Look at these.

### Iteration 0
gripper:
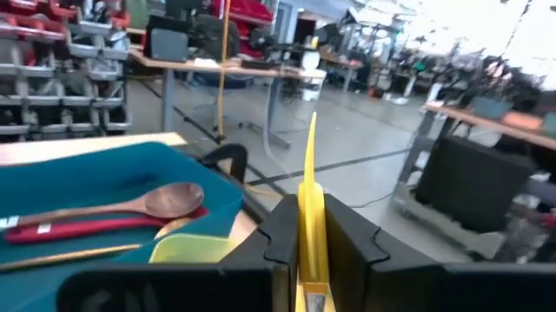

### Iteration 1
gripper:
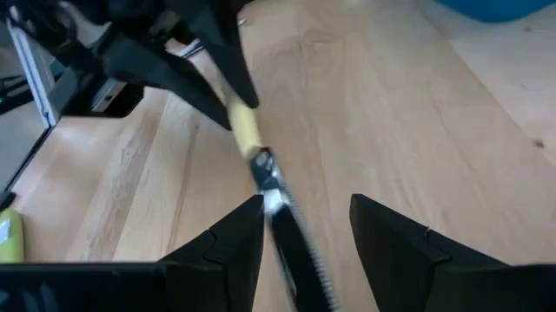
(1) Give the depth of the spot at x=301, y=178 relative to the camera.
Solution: 0.16 meters
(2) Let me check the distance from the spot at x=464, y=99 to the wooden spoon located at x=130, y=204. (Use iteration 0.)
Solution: 2.78 meters
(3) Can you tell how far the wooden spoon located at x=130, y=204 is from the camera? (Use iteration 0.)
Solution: 0.33 meters
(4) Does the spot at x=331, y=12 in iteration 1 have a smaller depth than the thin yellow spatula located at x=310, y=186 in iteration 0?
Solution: no
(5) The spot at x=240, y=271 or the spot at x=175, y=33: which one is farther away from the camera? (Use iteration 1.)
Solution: the spot at x=175, y=33
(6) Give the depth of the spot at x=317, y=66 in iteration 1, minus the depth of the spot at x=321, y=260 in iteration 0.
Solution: 0.13 meters
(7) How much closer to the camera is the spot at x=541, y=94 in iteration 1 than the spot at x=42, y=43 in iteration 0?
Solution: 1.35 meters
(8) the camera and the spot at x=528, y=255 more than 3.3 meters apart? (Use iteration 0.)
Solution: no
